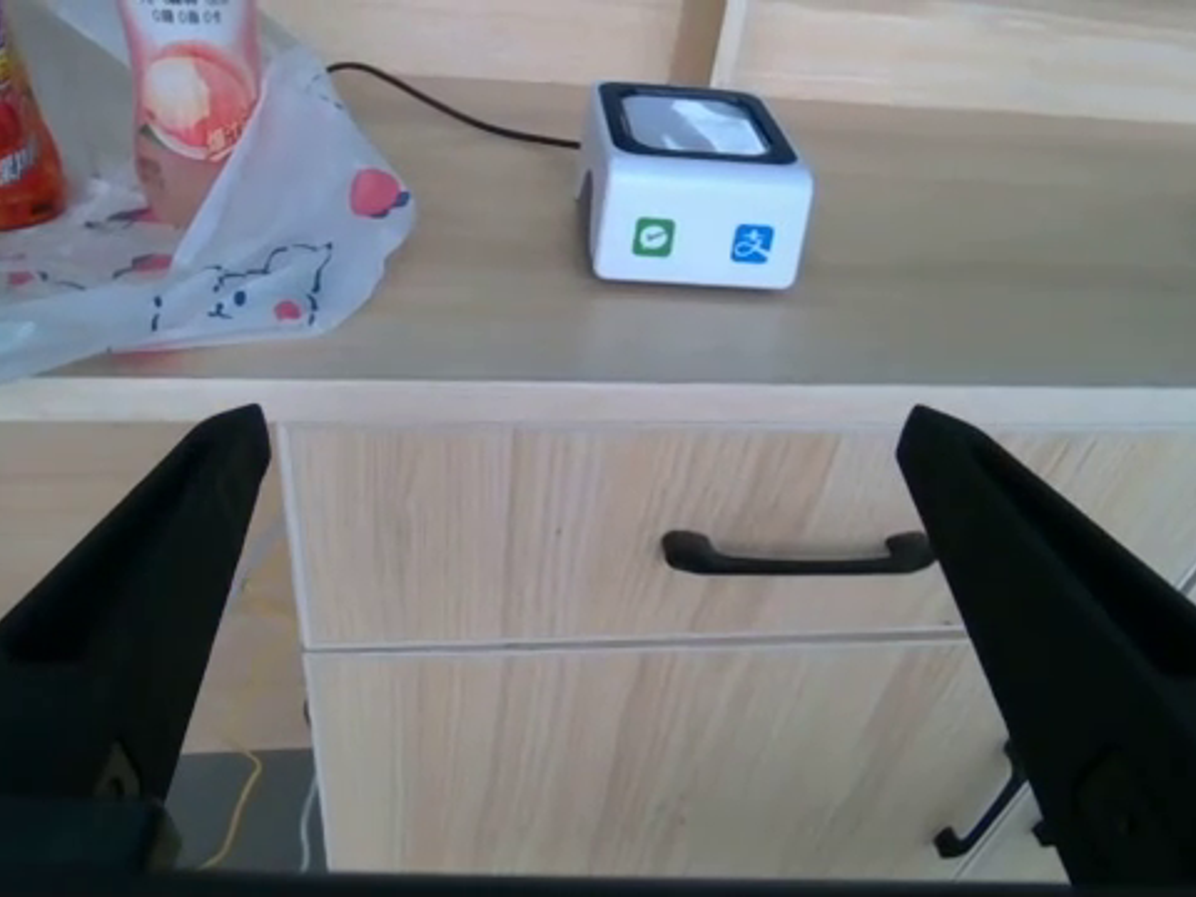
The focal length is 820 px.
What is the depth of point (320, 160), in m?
0.354
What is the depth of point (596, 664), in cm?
42.1
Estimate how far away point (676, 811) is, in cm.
51.5
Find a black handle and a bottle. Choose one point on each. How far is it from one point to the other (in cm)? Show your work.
Black handle: pixel (693, 556), depth ~ 36.4 cm
Bottle: pixel (190, 38), depth ~ 34.8 cm
Gap in the image plane ~ 31.1 cm
Depth gap = 36.4 - 34.8 = 1.6 cm
Straight-line distance = sqrt(gap in the image plane**2 + depth gap**2) = sqrt(31.1**2 + 1.6**2) = 31.1 cm
